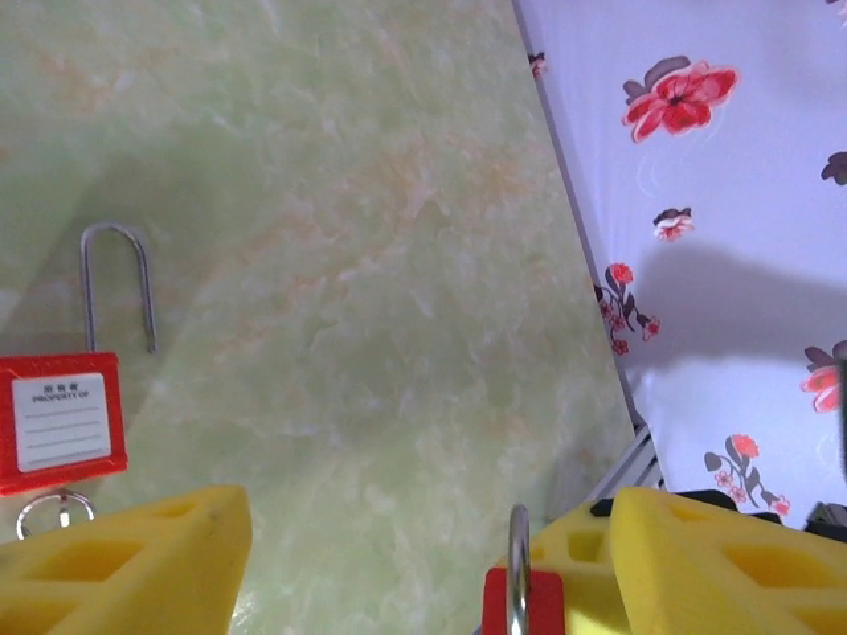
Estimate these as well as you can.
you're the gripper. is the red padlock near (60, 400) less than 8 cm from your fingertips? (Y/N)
N
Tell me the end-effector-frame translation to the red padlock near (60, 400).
left: 12.9 cm, down: 4.0 cm and forward: 7.1 cm
